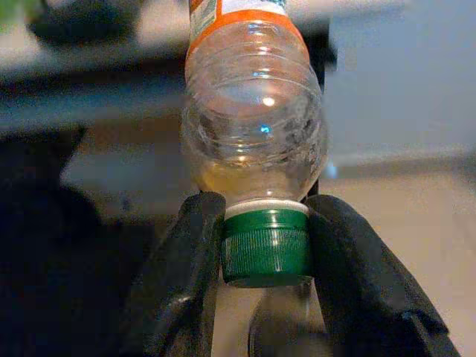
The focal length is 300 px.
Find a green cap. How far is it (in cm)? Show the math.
Location: (265, 243)
Opposite edges: (263, 209), (267, 286)
Span in the image = √((267 − 263)² + (286 − 209)²) = 77 px
True span ≈ 2.3 cm
Distance from the camera = focal length × true span ÷ span in the image = 300 × 2.3 ÷ 77 = 9.0 cm
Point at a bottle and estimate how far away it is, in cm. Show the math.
Location: (255, 129)
Opposite edges: (183, 143), (326, 143)
Span in the image = 326 − 183 = 143 px
True span ≈ 5.7 cm
Distance from the camera = focal length × true span ÷ span in the image = 300 × 5.7 ÷ 143 = 12.0 cm
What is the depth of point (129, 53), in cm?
24.6
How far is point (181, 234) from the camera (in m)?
0.071
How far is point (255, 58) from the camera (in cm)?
11.7
